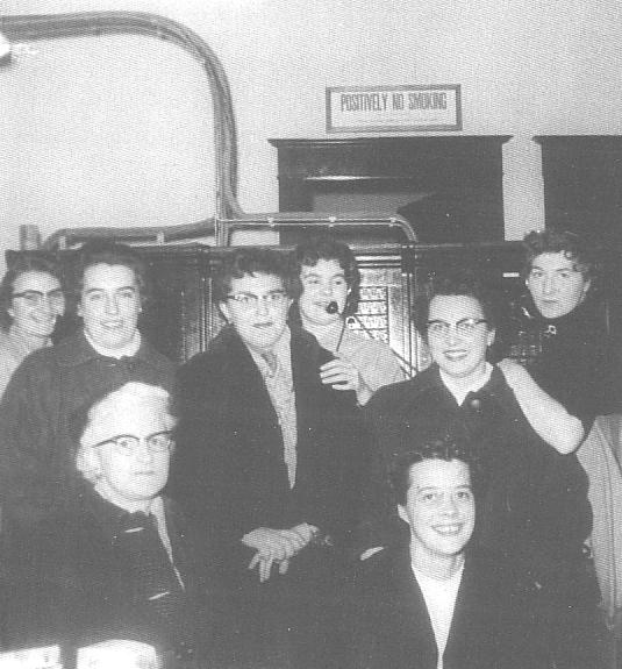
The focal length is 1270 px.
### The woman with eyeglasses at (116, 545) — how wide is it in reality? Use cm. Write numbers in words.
forty-seven centimetres

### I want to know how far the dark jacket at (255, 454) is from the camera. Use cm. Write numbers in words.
two hundred seventy centimetres

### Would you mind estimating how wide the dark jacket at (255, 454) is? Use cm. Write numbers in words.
forty-four centimetres

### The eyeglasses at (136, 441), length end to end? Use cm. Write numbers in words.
fifteen centimetres

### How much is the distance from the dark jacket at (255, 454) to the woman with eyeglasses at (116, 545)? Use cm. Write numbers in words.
forty-nine centimetres

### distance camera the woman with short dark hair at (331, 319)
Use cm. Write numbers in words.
two hundred eighty-nine centimetres

